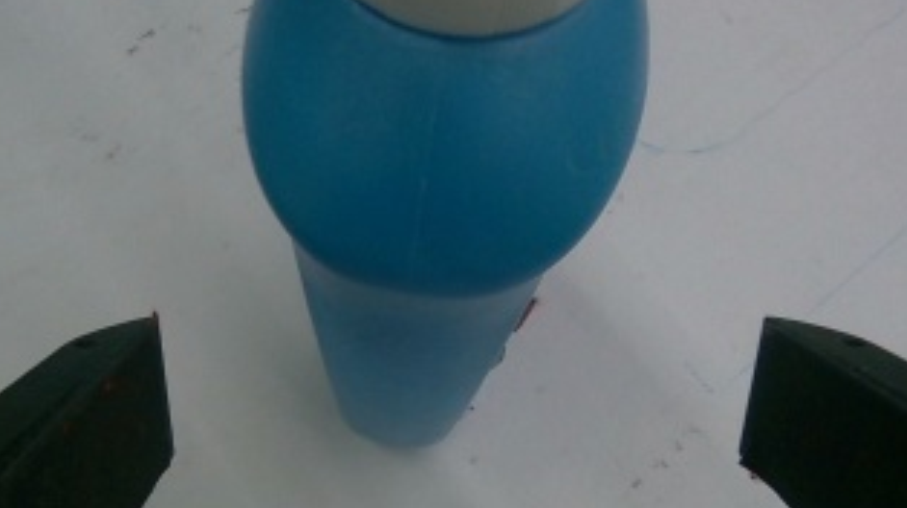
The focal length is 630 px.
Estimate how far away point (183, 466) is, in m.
0.218
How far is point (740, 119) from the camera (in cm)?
26.8
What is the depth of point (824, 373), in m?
0.081
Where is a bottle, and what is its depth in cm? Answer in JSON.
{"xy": [443, 76], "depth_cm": 6.6}
